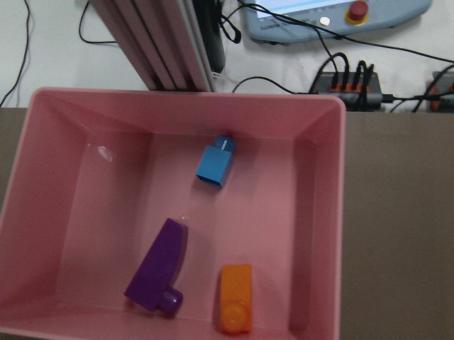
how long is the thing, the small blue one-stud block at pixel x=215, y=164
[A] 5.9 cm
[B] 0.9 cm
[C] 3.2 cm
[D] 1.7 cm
[A]
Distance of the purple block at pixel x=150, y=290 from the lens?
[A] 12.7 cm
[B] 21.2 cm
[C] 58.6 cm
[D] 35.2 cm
[D]
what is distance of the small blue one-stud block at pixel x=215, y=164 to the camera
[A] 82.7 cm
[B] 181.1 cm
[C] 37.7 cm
[C]
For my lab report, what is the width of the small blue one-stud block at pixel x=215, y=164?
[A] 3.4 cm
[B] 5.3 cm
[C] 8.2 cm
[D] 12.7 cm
[A]
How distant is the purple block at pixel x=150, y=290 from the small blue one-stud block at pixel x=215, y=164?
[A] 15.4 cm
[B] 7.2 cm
[A]
